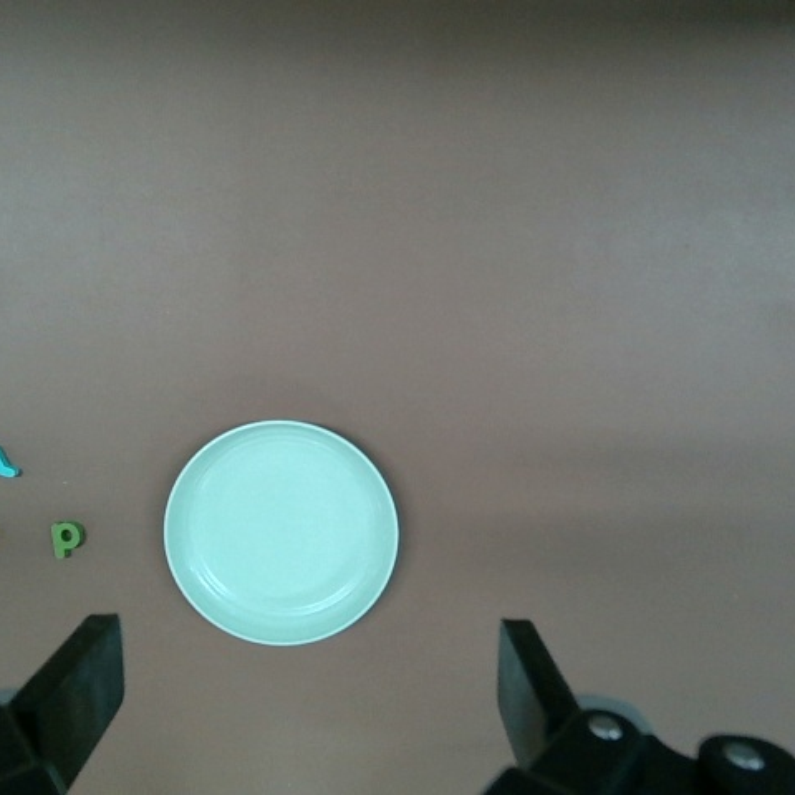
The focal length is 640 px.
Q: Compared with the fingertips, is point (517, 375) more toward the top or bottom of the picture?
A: Top
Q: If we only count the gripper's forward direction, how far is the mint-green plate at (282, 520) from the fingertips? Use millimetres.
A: ~390 mm
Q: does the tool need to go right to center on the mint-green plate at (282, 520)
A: No
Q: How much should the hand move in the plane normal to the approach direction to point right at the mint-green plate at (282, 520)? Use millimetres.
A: 52 mm to the left, 92 mm down
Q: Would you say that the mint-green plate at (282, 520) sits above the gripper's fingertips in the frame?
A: Yes
